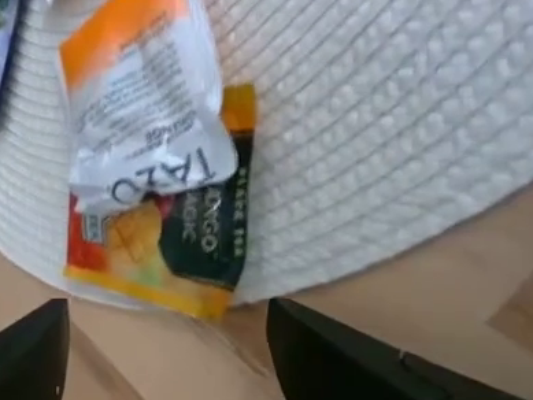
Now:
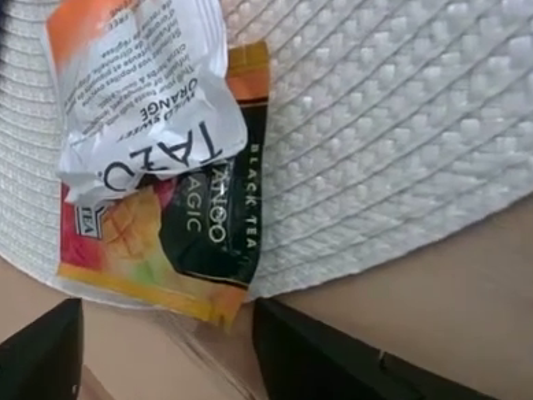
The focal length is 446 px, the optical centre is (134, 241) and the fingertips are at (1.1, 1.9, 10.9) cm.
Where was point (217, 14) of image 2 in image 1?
[213, 58]
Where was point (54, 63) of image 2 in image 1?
[66, 86]
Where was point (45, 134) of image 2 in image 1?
[55, 149]
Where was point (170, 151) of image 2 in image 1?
[171, 171]
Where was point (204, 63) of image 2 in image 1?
[202, 98]
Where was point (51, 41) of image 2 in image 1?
[64, 67]
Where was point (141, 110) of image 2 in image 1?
[146, 134]
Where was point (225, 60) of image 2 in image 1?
[219, 97]
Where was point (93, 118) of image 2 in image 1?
[102, 138]
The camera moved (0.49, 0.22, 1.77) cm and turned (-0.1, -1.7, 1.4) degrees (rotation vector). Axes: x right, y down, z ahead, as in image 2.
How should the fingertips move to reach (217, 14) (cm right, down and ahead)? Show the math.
Match in image 1: (213, 58)
Lens distortion: small
With the camera's turn undone = (213, 58) rotated by (0.1, 1.7, -1.4) degrees = (222, 54)
Disparity in y = 54 − 14 = 40 px
Pixels from centre = 54 − 241 = -187 px
Depth = (focal length × move down − pixels from centre × move ahead) ÷ disparity = (446 × 0.22 − (-187) × 1.77) ÷ 40 = (98.12 − (-330.99)) ÷ 40 = 429.11 ÷ 40 = 10.7 cm
Right of the camera = (x − centre x) × depth ÷ focal length = (217 − 134) × 10.7 ÷ 446 = 2.0 cm
Down from the camera = (y − centre y) × depth ÷ focal length = (14 − 241) × 10.7 ÷ 446 = -5.4 cm
Offset = (right, down, depth) − fingertips = (2.0, -5.4, 10.7) − (1.1, 1.9, 10.9) = (0.9, -7.3, -0.2) cm
Would the fingertips close on that exact spot? no
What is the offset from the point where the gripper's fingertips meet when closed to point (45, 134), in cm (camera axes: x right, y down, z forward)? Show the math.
Match in image 1: (55, 149)
Lens distortion: small
With the camera's turn undone = (55, 149) rotated by (0.1, 1.7, -1.4) degrees = (66, 150)
Disparity in x = 66 − 45 = 21 px
Pixels from centre = 66 − 134 = -68 px
Depth = (focal length × move right − pixels from centre × move ahead) ÷ disparity = (446 × 0.49 − (-68) × 1.77) ÷ 21 = (218.54 − (-120.36)) ÷ 21 = 338.9 ÷ 21 = 16.1 cm
Right of the camera = (x − centre x) × depth ÷ focal length = (45 − 134) × 16.1 ÷ 446 = -3.2 cm
Down from the camera = (y − centre y) × depth ÷ focal length = (134 − 241) × 16.1 ÷ 446 = -3.9 cm
Offset = (right, down, depth) − fingertips = (-3.2, -3.9, 16.1) − (1.1, 1.9, 10.9) = (-4.3, -5.8, 5.2) cm
Would the fingertips close on that exact spot? no
